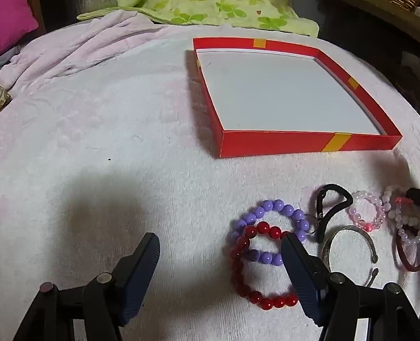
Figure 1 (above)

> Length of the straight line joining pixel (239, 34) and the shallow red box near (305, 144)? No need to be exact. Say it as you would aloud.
four hundred eighteen millimetres
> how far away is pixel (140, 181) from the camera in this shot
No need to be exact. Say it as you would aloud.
one hundred eighty-two millimetres
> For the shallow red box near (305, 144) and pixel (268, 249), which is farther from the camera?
the shallow red box near (305, 144)
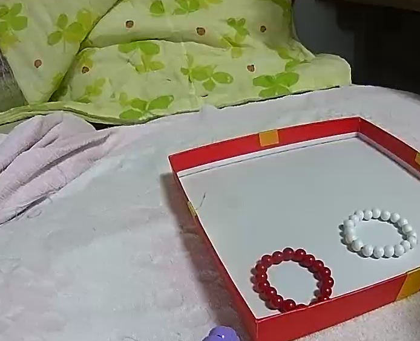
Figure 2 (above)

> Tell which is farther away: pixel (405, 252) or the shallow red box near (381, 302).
pixel (405, 252)
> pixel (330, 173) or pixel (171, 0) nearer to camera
pixel (330, 173)
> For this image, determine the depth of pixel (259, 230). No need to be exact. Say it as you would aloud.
three hundred twenty-four millimetres
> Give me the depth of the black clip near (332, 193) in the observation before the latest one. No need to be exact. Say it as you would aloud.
one hundred seventy-five millimetres
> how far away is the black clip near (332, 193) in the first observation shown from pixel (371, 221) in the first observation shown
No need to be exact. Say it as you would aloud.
fifty-two millimetres
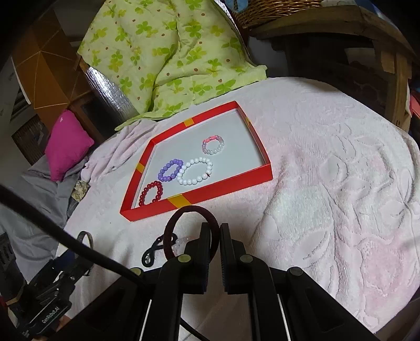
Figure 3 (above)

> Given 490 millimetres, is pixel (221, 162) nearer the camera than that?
yep
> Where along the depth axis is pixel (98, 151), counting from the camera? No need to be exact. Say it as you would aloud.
six hundred fifty-two millimetres
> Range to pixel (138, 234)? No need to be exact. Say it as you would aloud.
two hundred fifty millimetres
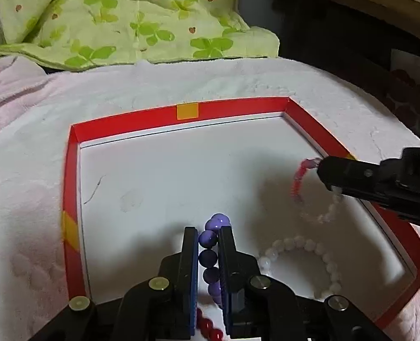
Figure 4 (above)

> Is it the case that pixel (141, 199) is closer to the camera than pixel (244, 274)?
nope
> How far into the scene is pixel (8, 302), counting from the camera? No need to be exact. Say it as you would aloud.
one hundred twenty-three millimetres
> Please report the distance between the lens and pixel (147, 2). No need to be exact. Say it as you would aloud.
five hundred twenty-five millimetres
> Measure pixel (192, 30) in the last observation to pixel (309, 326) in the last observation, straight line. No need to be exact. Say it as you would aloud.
six hundred thirty-six millimetres
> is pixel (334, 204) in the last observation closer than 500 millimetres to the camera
yep
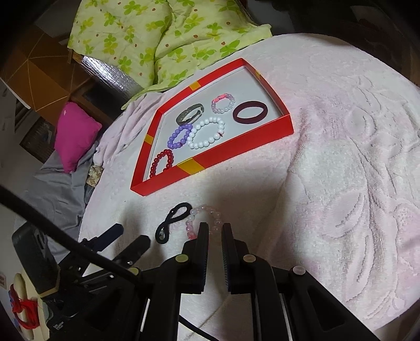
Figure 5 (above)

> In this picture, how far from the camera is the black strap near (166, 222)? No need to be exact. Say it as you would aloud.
two hundred nine millimetres
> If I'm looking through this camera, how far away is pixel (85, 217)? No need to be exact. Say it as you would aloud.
five hundred fifty-five millimetres
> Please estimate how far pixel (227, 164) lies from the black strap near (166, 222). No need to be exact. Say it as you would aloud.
one hundred eleven millimetres
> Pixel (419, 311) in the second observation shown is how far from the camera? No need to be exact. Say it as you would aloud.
two hundred twenty-five millimetres
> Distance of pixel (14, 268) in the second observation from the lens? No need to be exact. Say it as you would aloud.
three hundred thirty-six millimetres
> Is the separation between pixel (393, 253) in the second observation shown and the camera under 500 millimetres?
yep
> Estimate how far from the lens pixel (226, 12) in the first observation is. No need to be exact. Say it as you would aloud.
five hundred sixty-seven millimetres
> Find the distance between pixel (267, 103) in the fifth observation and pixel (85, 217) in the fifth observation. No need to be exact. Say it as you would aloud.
seven hundred ninety-eight millimetres
